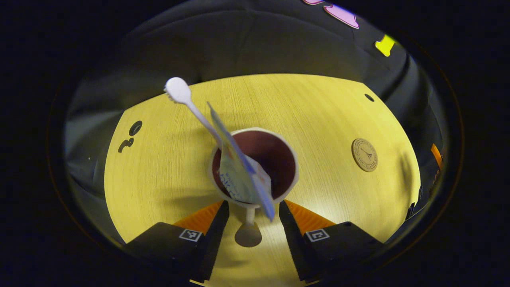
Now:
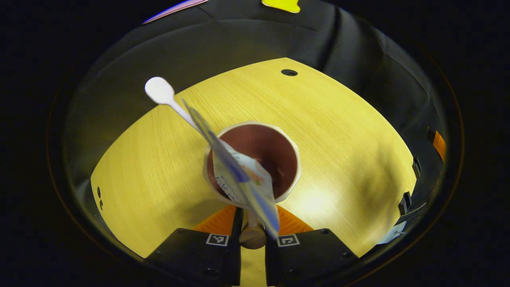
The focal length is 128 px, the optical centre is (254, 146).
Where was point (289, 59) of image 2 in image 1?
[365, 85]
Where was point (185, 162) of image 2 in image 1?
[327, 127]
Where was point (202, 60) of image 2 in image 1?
[332, 63]
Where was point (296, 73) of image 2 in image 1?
[373, 100]
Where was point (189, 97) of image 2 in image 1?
[314, 82]
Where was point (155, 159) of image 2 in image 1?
[294, 114]
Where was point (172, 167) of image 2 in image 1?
[315, 126]
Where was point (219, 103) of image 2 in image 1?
[340, 99]
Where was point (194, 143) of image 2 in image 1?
[331, 117]
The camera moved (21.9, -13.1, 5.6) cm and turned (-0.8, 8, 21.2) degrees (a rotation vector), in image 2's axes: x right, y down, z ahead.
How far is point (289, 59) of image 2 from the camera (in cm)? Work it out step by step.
Match in image 1: (365, 85)
Lens distortion: too large to triangulate
Depth by eye: about 39.7 cm
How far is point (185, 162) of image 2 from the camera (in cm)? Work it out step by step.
Match in image 1: (327, 127)
Lens distortion: too large to triangulate
Depth by eye: about 20.4 cm
